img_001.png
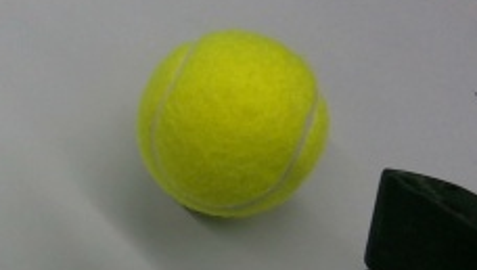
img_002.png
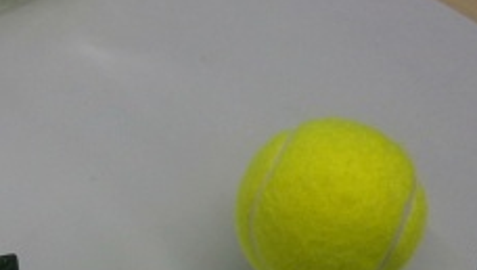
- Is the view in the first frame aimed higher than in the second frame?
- No.
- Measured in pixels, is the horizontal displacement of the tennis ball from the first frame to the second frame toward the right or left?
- Right.
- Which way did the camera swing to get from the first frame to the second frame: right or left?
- Left.
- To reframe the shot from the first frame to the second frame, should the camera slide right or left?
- Left.
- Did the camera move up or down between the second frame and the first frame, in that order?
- Down.
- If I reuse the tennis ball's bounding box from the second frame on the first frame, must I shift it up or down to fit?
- Up.
